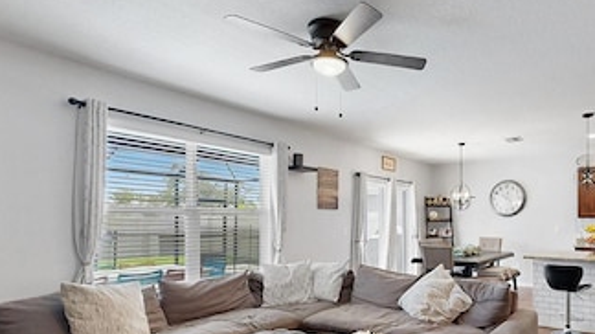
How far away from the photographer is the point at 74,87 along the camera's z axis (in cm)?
371

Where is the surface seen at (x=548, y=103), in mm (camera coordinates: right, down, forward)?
(2617, -684, 3686)

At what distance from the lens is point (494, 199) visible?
7.10 meters

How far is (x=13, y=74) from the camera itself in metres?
3.47

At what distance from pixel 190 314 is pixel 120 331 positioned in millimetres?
663

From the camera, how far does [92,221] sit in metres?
3.54

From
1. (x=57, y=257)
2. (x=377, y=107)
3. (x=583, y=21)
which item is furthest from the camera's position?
(x=377, y=107)

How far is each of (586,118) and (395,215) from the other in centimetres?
354

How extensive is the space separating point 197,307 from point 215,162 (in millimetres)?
1575

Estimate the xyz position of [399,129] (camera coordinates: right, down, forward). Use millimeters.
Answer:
(1418, -495, 5204)

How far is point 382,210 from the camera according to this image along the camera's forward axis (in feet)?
22.5

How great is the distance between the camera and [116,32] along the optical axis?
3.11m

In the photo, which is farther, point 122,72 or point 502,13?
point 122,72

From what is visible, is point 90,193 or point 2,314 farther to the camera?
point 90,193

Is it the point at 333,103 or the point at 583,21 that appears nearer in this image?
the point at 583,21

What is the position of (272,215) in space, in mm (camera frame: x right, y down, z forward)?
(-197, 592, 4831)

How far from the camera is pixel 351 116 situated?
472 centimetres

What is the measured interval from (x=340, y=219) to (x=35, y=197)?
11.3 feet

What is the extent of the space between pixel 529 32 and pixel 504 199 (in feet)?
17.8

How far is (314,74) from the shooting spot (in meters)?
3.54

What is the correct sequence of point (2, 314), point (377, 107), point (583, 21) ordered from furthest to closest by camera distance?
point (377, 107), point (2, 314), point (583, 21)

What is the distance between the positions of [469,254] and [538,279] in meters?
1.56

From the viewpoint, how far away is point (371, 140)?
19.6ft
